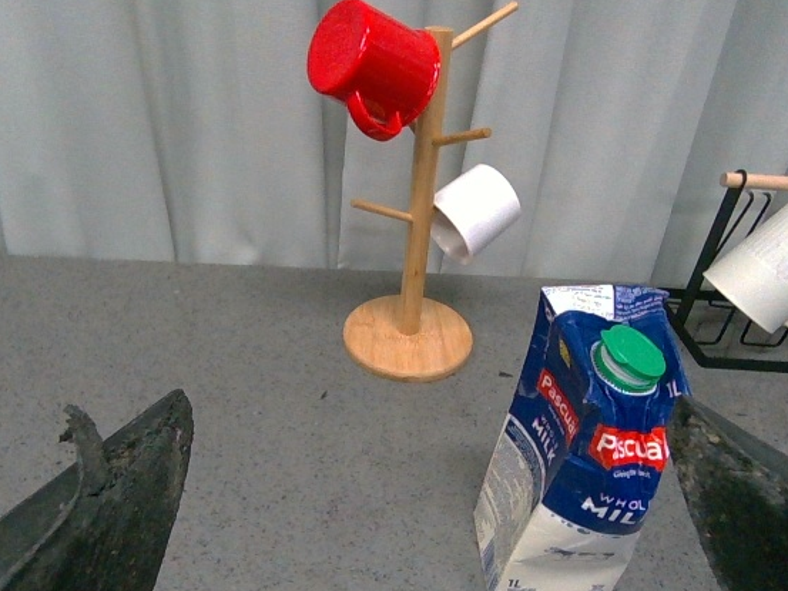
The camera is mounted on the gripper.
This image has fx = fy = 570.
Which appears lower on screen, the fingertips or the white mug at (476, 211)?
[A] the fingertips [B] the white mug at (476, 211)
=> A
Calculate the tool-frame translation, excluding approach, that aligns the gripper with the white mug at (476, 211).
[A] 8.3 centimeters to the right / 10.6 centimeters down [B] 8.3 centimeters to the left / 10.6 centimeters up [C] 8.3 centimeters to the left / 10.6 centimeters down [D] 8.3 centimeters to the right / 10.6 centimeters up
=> A
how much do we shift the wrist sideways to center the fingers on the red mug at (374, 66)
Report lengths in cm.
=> 0.7 centimeters to the left
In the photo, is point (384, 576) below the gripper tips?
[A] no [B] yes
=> B
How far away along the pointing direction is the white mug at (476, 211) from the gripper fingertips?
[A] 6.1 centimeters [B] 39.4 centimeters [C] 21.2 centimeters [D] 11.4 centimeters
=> B
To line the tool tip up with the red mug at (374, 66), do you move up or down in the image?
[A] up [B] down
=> A
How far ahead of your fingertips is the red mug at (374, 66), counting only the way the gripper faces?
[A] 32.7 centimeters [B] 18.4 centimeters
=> A
